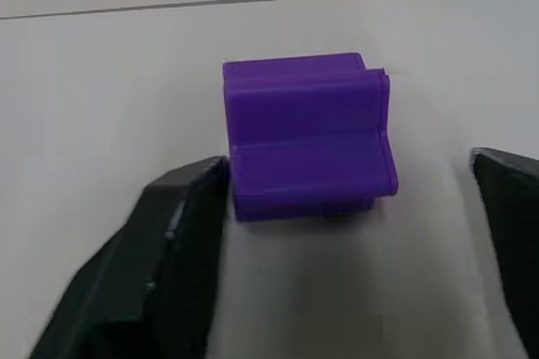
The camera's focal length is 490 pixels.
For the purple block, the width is 0.031 m.
